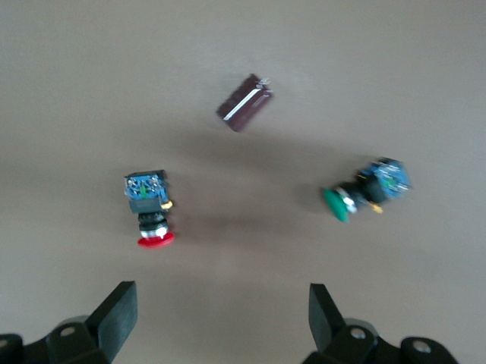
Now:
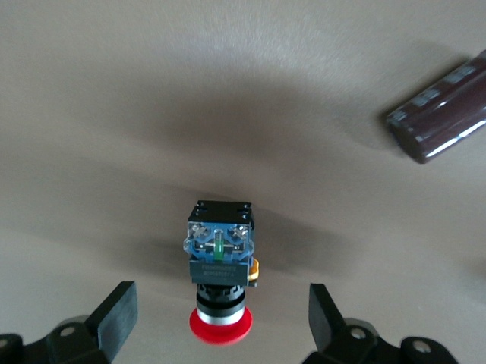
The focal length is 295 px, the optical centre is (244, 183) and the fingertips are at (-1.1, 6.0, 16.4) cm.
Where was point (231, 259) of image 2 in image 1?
[150, 196]
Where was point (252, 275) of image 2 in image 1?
[165, 205]
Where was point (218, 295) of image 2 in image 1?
[148, 219]
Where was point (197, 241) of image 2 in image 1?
[131, 189]
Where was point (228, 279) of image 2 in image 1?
[151, 208]
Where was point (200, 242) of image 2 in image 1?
[133, 189]
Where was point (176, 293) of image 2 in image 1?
[133, 234]
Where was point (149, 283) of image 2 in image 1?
[115, 228]
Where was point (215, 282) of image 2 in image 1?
[144, 211]
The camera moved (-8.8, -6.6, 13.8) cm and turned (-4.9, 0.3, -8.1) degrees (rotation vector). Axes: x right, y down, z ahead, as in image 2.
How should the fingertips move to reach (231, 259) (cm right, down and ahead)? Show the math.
In image 1: (150, 196)
Lens distortion: small
Without the rotation = (150, 196) rotated by (4.9, -0.3, 8.1) degrees = (149, 157)
Parallax in y = 157 - 259 = -102 px
Pixels from centre = 157 - 183 = -26 px
Depth = (focal length * move down - pixels from centre * move ahead) / parallax = (295 * (-6.6) - (-26) * 13.8) / (-102) = (-1947 - (-358.8)) / (-102) = -1588.2 / (-102) = 15.6 cm
Right of the camera = (x - centre x) * depth / focal length = (231 - 244) * 15.6 / 295 = -0.7 cm
Down from the camera = (y - centre y) * depth / focal length = (259 - 183) * 15.6 / 295 = 4.0 cm
From the fingertips = (right, down, depth) - fingertips = (-0.7, 4.0, 15.6) - (-1.1, 6.0, 16.4) = (0.4, -2.0, -0.8) cm
Between the fingers? no
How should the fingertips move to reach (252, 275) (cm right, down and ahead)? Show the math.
In image 1: (165, 205)
Lens distortion: small
Without the rotation = (165, 205) rotated by (4.9, -0.3, 8.1) degrees = (163, 168)
Parallax in y = 168 - 275 = -107 px
Pixels from centre = 168 - 183 = -15 px
Depth = (focal length * move down - pixels from centre * move ahead) / parallax = (295 * (-6.6) - (-15) * 13.8) / (-107) = (-1947 - (-207)) / (-107) = -1740 / (-107) = 16.3 cm
Right of the camera = (x - centre x) * depth / focal length = (252 - 244) * 16.3 / 295 = 0.4 cm
Down from the camera = (y - centre y) * depth / focal length = (275 - 183) * 16.3 / 295 = 5.1 cm
From the fingertips = (right, down, depth) - fingertips = (0.4, 5.1, 16.3) - (-1.1, 6.0, 16.4) = (1.5, -0.9, -0.1) cm
Between the fingers? yes
